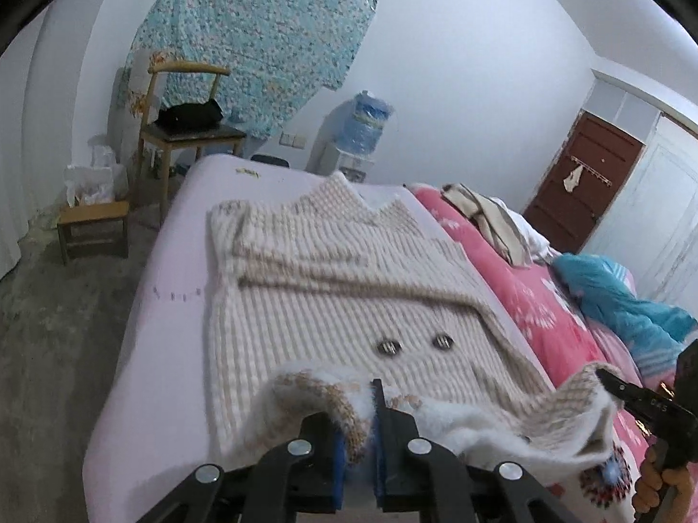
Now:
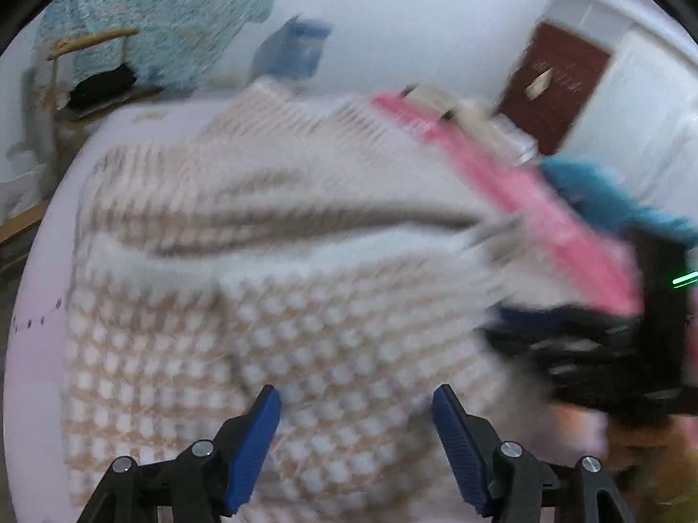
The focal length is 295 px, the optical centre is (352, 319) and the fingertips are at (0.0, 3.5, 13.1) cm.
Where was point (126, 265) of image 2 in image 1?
[257, 286]
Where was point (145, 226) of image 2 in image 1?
[269, 265]
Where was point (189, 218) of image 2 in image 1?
[297, 269]
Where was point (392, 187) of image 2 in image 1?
[425, 274]
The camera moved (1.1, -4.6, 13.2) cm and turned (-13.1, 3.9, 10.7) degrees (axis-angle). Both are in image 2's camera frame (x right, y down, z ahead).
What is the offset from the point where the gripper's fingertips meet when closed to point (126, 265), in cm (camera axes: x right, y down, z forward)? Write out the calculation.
Same point in image 1: (257, 286)
Lens distortion: too large to triangulate
Estimated depth ≈ 13.4 cm
Right of the camera ≈ -13.3 cm
Down from the camera ≈ -3.2 cm
From the fingertips = (right, down, depth) − fingertips = (-13.3, -3.2, 13.4) − (0.0, 3.5, 13.1) = (-13.3, -6.7, 0.3) cm
Between the fingers? no
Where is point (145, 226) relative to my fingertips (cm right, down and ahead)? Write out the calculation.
Same point in image 1: (269, 265)
Lens distortion: too large to triangulate
Estimated depth ≈ 15.5 cm
Right of the camera ≈ -13.9 cm
Down from the camera ≈ -6.3 cm
From the fingertips = (right, down, depth) − fingertips = (-13.9, -6.3, 15.5) − (0.0, 3.5, 13.1) = (-13.9, -9.8, 2.4) cm
Between the fingers? no
